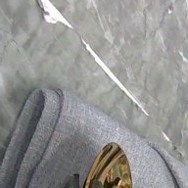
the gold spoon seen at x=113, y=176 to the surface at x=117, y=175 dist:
3 mm
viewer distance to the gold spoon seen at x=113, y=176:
159 mm
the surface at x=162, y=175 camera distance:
212 mm
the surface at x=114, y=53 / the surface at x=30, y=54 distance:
54 mm
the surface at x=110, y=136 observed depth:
196 mm
